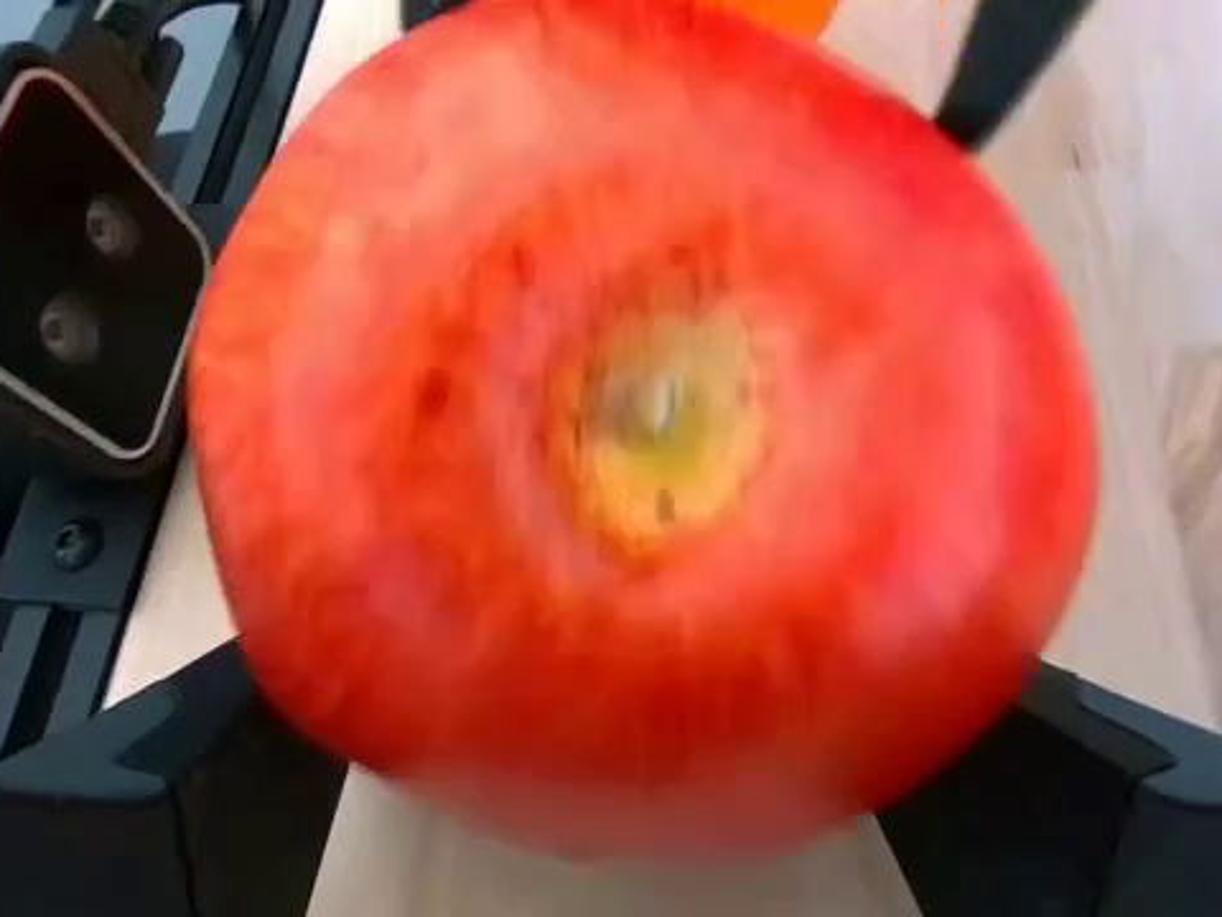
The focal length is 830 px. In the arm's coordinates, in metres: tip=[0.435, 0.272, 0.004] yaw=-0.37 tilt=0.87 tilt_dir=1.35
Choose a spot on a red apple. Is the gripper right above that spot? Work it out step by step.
Red apple: pixel (642, 411)
Where the gripper would land: (611, 605)
Offset right in the image ≈ 0.007 m
Offset up in the image ≈ -0.004 m
Image right, in the arm's axes = (cos(yaw), sin(yaw)) = (cos(-0.37), sin(-0.37)) = (0.932, -0.362)
Image up, in the arm's axes = (-sin(yaw), cos(yaw)) = (0.362, 0.932)
Move = offset right · image right + offset up · image up = 0.007 · (0.932, -0.362) + (-0.004) · (0.362, 0.932) = (0.005, -0.006) m
Target = tip + move = (0.435, 0.272) + (0.005, -0.006) = (0.440, 0.266) m
Length of the move = √(0.005² + (-0.006)²) = 0.008 m
Lined up (within 0.02 m)? 0.008 < 0.02, so yes
